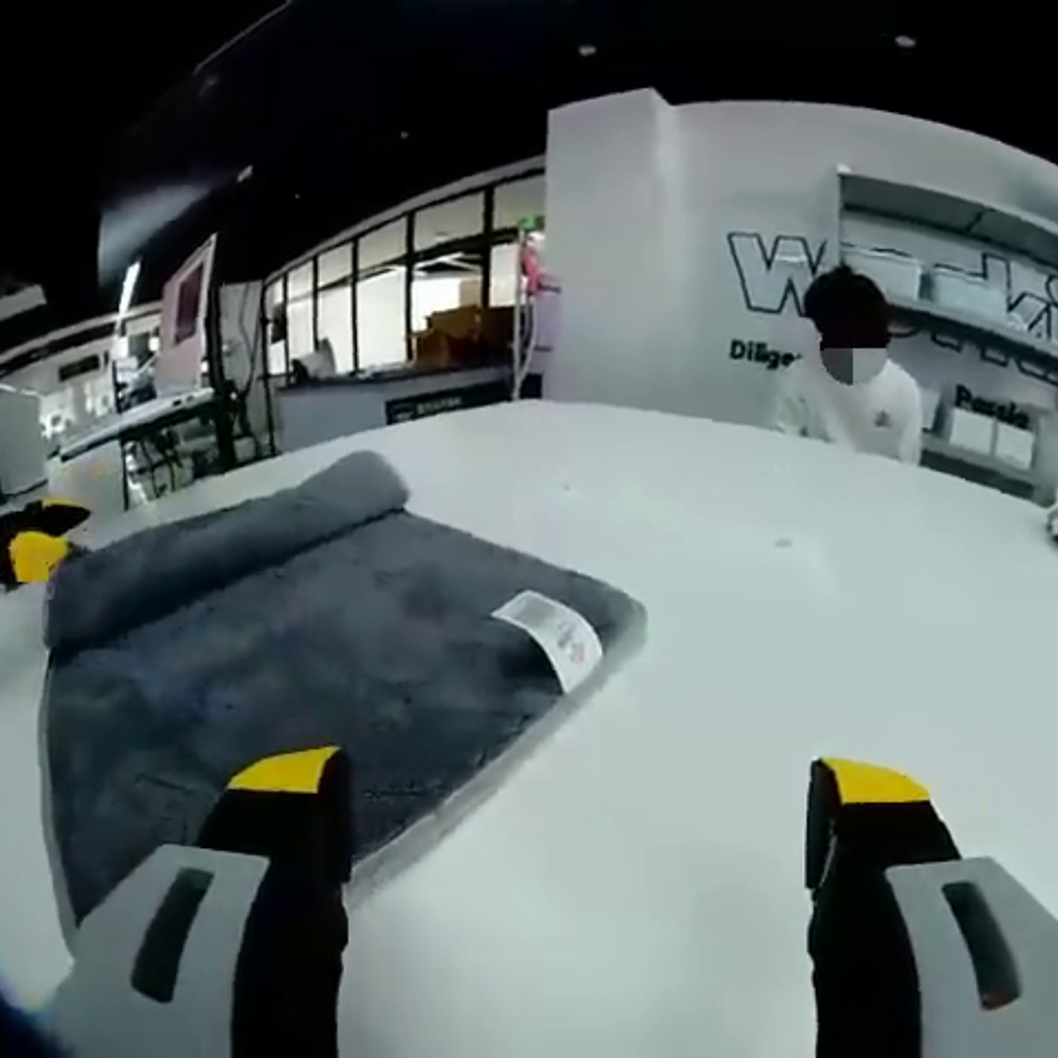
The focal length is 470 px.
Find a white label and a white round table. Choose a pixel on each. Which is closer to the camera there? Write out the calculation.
White label: pixel (558, 635), depth ≈ 20.2 cm
White round table: pixel (895, 642), depth ≈ 22.5 cm
Depths: 20.2 < 22.5
Closer to the camera: white label
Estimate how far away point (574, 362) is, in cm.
263.0
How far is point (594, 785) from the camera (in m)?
0.154
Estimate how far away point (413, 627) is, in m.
0.234
